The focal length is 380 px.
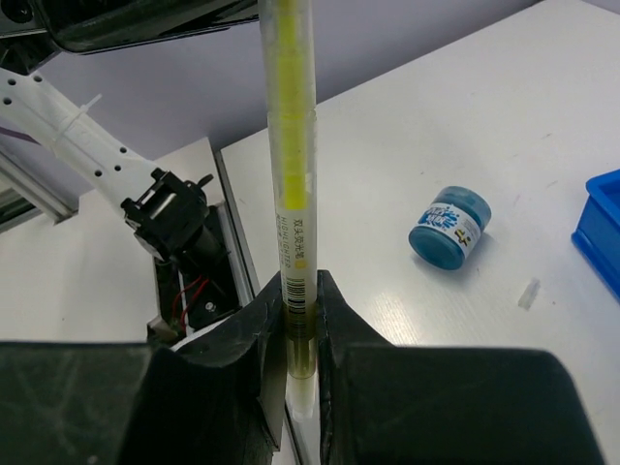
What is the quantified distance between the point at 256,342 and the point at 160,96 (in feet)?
2.191

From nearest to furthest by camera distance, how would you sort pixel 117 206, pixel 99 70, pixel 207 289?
pixel 117 206 → pixel 207 289 → pixel 99 70

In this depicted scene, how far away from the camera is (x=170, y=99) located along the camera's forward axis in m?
0.651

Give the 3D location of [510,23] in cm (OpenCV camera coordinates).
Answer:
(35.0, -37.7, 68.7)

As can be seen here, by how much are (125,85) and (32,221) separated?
1.110ft

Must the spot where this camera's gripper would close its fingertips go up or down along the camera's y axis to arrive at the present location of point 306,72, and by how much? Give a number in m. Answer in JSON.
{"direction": "up", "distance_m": 0.049}

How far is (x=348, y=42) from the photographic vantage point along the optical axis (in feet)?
2.249

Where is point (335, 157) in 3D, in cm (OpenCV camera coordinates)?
(2.7, -11.3, 59.4)

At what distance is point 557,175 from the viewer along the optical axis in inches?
18.17

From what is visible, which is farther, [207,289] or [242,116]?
[242,116]

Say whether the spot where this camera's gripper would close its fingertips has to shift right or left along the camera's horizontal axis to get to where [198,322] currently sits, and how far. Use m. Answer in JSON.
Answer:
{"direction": "left", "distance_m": 0.144}

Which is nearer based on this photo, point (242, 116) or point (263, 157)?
point (263, 157)

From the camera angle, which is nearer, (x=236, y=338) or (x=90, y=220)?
(x=236, y=338)

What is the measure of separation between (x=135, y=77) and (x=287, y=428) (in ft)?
1.862

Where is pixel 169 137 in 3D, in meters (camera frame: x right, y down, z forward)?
(-0.274, -0.170, 0.695)

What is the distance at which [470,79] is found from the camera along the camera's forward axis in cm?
61.9

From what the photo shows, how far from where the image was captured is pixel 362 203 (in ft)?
1.709

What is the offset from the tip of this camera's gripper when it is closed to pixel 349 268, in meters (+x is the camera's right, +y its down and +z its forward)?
(0.043, 0.028, 0.315)

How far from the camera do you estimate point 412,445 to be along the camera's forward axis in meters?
0.029

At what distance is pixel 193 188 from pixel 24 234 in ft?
1.581

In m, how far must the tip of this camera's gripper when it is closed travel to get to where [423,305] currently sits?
0.294

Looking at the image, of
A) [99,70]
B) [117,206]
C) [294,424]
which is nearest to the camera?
[294,424]

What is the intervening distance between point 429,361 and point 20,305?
0.739 metres

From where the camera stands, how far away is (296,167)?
0.082 meters

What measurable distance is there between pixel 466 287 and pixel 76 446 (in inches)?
16.59

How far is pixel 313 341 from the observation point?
11.5 centimetres

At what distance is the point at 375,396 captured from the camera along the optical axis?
3.1cm
